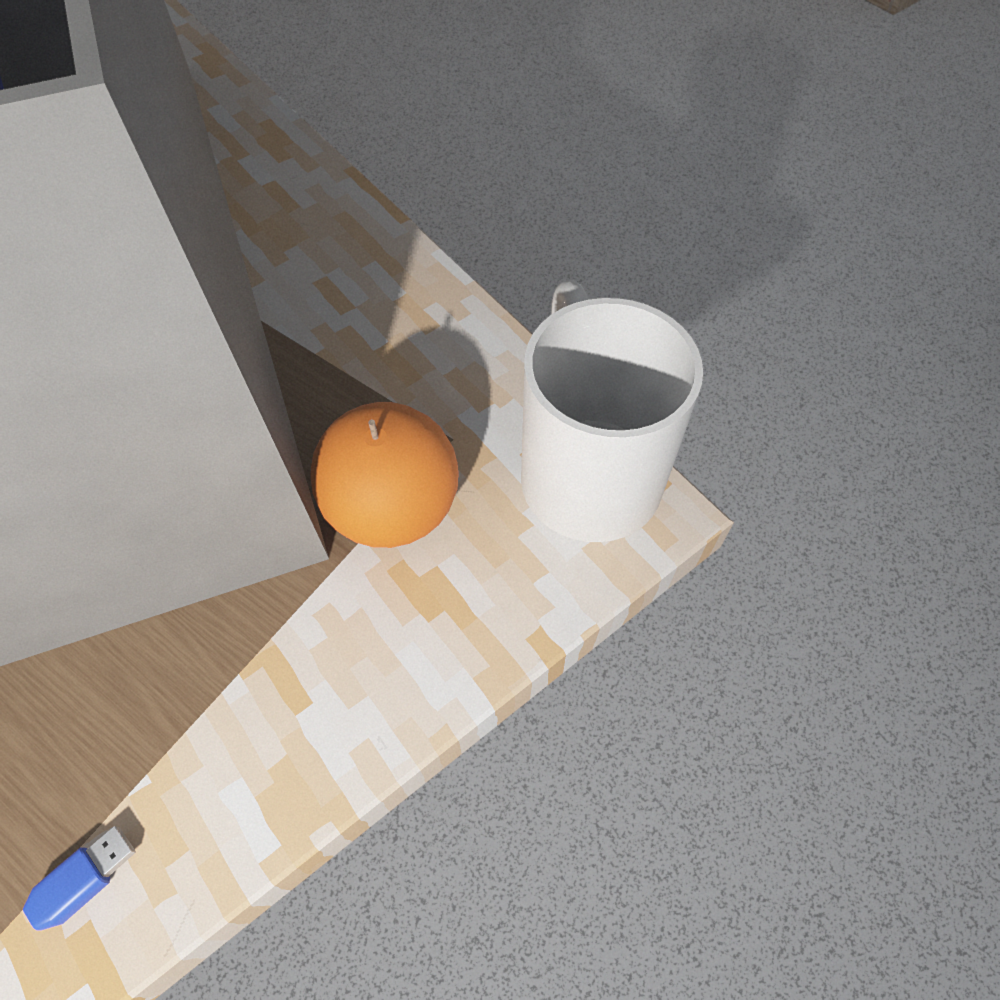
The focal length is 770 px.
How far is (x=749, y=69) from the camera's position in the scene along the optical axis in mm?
1994

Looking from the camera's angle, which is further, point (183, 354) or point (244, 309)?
point (244, 309)

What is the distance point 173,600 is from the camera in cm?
32.5

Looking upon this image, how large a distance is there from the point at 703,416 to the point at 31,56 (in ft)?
3.89

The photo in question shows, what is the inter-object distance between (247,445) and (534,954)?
0.99 meters

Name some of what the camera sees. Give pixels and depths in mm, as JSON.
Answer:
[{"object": "plug", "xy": [76, 880], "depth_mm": 270}]

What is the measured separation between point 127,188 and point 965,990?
1284 millimetres

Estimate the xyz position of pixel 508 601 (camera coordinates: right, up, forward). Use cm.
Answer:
(0.4, -4.4, 33.2)

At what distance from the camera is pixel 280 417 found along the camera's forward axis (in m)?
0.33

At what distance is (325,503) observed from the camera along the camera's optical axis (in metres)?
0.31

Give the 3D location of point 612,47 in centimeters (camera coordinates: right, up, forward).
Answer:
(30.0, 120.8, 204.7)

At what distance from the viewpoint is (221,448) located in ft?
0.84

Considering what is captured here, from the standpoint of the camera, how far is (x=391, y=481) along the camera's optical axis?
301 mm

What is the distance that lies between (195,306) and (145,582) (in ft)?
0.48

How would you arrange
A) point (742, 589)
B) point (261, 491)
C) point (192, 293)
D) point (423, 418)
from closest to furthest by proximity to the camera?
point (192, 293) < point (261, 491) < point (423, 418) < point (742, 589)

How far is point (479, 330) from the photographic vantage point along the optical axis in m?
0.41

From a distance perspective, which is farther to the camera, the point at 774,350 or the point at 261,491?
the point at 774,350

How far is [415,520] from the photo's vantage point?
311 millimetres
